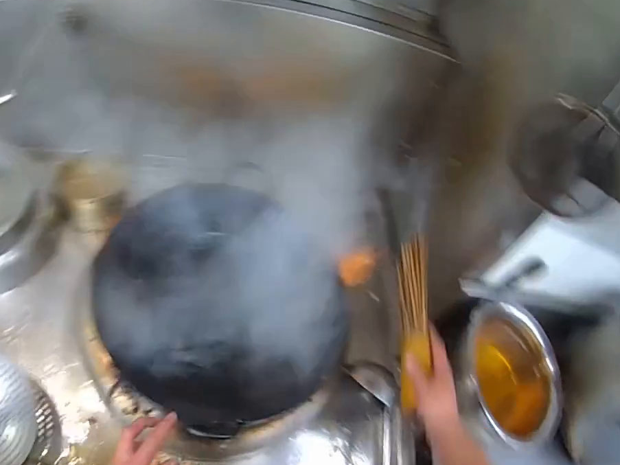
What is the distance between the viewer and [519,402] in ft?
2.556

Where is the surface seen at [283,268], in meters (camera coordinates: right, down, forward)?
(-0.042, 0.057, 0.658)

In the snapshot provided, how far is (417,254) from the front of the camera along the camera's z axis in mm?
671

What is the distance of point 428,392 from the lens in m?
0.559

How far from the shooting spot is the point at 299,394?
64.3 centimetres

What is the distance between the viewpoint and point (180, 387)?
59.8 centimetres

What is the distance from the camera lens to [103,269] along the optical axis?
0.580 meters

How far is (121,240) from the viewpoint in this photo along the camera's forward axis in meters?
0.645

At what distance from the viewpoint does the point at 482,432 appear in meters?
0.671

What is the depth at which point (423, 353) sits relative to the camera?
1.960 ft
